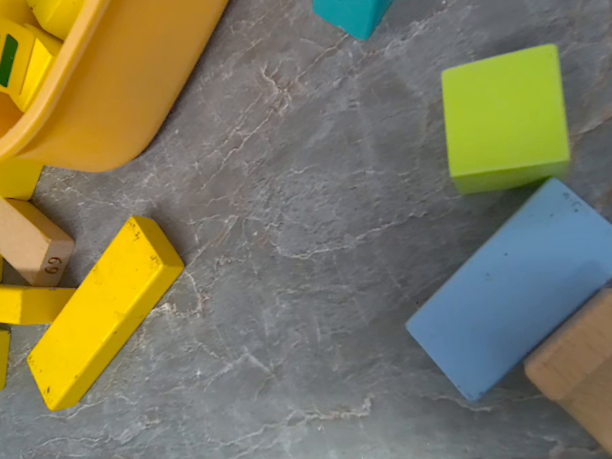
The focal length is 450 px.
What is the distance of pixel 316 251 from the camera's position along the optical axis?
176mm

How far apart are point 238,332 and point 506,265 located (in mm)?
105

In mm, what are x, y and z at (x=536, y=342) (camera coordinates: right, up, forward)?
(65, -30, 129)

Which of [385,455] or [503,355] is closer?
[503,355]

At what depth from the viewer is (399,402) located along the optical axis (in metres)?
0.156

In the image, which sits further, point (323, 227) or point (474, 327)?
point (323, 227)

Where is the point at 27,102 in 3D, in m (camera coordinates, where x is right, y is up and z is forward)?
(-0.130, 0.056, 0.210)

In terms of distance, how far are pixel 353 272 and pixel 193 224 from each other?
0.077 m

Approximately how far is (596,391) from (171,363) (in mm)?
157

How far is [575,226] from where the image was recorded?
0.127 m

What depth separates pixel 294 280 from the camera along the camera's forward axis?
178mm

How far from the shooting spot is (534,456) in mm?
139

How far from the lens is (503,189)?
148 millimetres

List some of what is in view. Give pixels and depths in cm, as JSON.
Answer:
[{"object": "grey floor", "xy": [344, 329], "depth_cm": 16.7}, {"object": "yellow-orange tub", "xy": [149, 50], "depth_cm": 17.5}, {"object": "tan block", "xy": [20, 236], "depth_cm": 22.9}]

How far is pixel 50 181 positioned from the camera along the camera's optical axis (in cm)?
24.7

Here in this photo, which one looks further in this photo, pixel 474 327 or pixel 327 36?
pixel 327 36

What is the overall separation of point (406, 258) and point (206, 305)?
0.087 m

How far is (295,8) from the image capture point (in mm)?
191
